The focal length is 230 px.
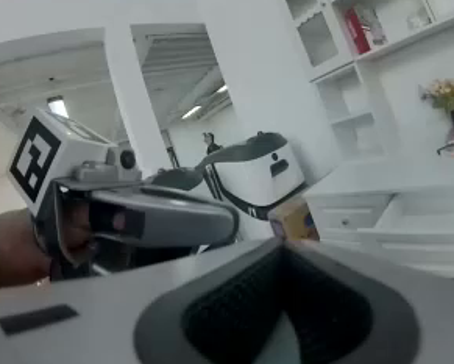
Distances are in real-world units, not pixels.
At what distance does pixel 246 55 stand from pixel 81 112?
9.882ft

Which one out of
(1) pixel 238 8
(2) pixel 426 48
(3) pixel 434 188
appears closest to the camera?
(3) pixel 434 188

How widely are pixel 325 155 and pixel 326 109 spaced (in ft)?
1.59

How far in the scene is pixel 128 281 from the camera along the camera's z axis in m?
0.09

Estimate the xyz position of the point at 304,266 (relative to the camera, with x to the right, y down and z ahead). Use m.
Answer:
(0.031, 0.037, 0.096)

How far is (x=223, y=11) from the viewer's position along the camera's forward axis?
5.945ft

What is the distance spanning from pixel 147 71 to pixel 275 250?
11.995 ft

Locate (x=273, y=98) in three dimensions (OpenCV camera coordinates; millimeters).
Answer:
(356, -654, 1761)

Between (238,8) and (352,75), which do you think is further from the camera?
(238,8)

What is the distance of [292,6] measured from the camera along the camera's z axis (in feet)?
3.39

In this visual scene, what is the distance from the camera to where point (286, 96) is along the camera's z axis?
5.369ft

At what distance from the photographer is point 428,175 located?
0.61 meters

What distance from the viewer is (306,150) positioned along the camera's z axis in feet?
5.58

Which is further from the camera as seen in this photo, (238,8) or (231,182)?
(238,8)

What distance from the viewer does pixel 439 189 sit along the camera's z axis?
1.760 feet

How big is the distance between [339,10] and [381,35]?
26.1 centimetres

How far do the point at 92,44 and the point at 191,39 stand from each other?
3.731ft

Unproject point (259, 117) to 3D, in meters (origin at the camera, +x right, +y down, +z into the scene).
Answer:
(0.275, -0.556, 1.997)

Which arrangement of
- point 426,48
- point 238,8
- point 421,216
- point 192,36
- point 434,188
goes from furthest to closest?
point 192,36
point 238,8
point 426,48
point 421,216
point 434,188

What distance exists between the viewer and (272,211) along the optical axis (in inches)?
48.74

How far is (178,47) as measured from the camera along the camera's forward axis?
8.869 feet

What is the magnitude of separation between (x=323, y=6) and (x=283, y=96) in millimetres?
818

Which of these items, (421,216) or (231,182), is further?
(231,182)
